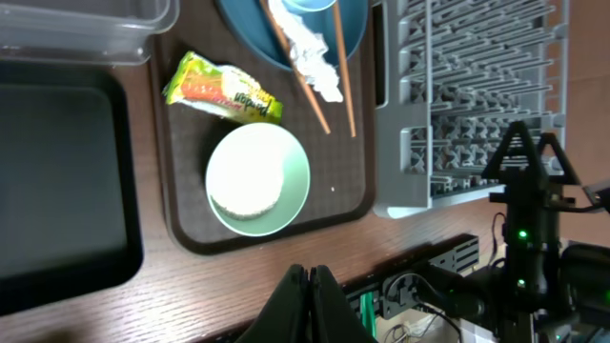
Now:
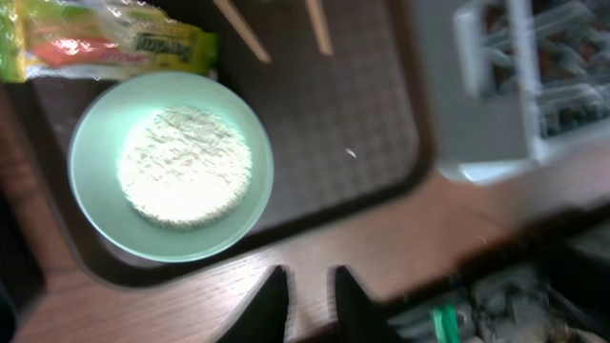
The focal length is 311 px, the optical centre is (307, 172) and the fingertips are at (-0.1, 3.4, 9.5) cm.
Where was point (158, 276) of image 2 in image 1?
[212, 250]
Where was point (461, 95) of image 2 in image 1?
[395, 169]
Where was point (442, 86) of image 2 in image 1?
[385, 162]
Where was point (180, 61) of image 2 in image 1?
[259, 114]
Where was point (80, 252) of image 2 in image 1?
[172, 224]
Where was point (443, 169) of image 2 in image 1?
[376, 208]
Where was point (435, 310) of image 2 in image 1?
[362, 294]
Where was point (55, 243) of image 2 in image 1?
[151, 217]
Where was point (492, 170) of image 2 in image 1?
[404, 211]
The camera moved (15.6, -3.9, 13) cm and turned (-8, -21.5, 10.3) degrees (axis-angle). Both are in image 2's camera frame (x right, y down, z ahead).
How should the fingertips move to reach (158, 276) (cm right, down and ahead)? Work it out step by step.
Match in image 1: (212, 250)
Lens distortion: small
With the camera's turn undone = (212, 250) rotated by (8, 21.5, -10.3) degrees = (343, 208)
Parallax in x = 343 - 158 = 185 px
Pixels from centre = 343 - 307 = 36 px
Depth = (focal length * move right - pixels from centre * move ahead) / parallax = (311 * 15.6 - 36 * 13) / 185 = (4851.6 - 468) / 185 = 4383.6 / 185 = 23.7 cm
Right of the camera: about -11.5 cm
Down from the camera: about 8.1 cm
From the fingertips = (right, down, depth) - fingertips = (-11.5, 8.1, 23.7) - (-0.1, 3.4, 9.5) = (-11.4, 4.7, 14.2) cm
Would the fingertips close on that exact spot? no
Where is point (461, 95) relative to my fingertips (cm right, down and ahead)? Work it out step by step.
Match in image 1: (395, 169)
Lens distortion: small
With the camera's turn undone = (395, 169) rotated by (8, 21.5, -10.3) degrees = (539, 88)
Parallax in x = 539 - 461 = 78 px
Pixels from centre = 539 - 307 = 232 px
Depth = (focal length * move right - pixels from centre * move ahead) / parallax = (311 * 15.6 - 232 * 13) / 78 = (4851.6 - 3016) / 78 = 1835.6 / 78 = 23.5 cm
Right of the camera: about 11.8 cm
Down from the camera: about -5.8 cm
From the fingertips = (right, down, depth) - fingertips = (11.8, -5.8, 23.5) - (-0.1, 3.4, 9.5) = (11.9, -9.2, 14.0) cm
Would the fingertips close on that exact spot? no
